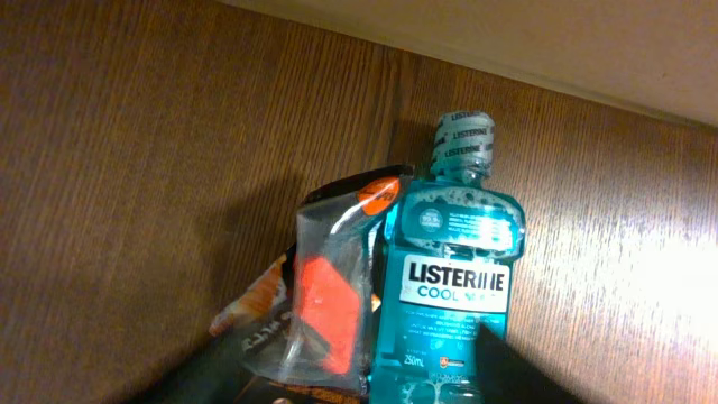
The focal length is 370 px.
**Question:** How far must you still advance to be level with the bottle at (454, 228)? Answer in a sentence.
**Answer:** The forward distance from the fingertips along the approach axis to the bottle at (454, 228) is 91mm.

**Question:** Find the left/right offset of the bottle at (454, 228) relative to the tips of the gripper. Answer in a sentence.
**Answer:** To line the gripper up with the bottle at (454, 228), it needs to move 50mm right.

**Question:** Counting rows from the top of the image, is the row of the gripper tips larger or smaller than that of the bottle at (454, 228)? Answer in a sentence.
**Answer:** The row number is larger for the gripper tips.

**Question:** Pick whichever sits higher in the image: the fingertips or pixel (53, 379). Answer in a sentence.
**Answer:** The fingertips are higher in the image.

